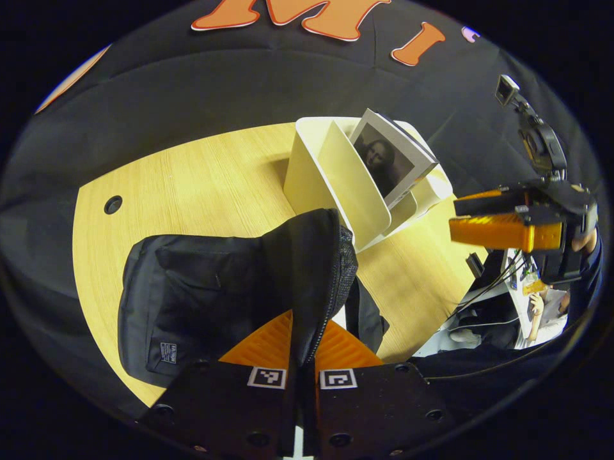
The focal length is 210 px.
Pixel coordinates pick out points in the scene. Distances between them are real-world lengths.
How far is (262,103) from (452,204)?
754mm

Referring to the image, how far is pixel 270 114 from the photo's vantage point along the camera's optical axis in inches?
21.05

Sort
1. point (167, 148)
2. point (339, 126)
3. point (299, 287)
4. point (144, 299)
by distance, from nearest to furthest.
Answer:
point (299, 287) → point (144, 299) → point (339, 126) → point (167, 148)

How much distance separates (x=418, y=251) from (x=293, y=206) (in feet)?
1.13

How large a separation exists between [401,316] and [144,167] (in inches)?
30.62

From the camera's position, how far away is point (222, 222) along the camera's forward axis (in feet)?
1.29

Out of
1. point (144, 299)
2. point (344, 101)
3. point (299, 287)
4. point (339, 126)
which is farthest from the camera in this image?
point (344, 101)

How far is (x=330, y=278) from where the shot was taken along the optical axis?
0.375 feet

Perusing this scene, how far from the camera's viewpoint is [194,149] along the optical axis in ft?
1.55

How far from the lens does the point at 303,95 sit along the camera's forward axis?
49.9 centimetres

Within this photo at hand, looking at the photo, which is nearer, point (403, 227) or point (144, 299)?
point (144, 299)

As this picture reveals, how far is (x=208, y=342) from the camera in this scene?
0.24 m

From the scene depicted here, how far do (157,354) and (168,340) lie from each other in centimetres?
4.0

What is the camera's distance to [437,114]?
709 millimetres

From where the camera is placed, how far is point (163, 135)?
390mm

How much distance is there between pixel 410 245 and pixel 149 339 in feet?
1.98

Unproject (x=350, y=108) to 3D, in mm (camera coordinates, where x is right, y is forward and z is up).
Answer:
(168, 634, 518)

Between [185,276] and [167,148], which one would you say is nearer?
[185,276]

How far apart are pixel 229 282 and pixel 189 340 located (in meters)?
0.13

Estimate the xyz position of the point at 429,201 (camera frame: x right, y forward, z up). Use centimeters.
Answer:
(29.2, 42.2, 7.8)

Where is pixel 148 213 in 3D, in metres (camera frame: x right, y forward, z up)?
(-0.356, 0.361, 0.047)

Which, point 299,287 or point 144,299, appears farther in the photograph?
point 144,299

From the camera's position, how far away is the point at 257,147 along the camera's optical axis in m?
0.52
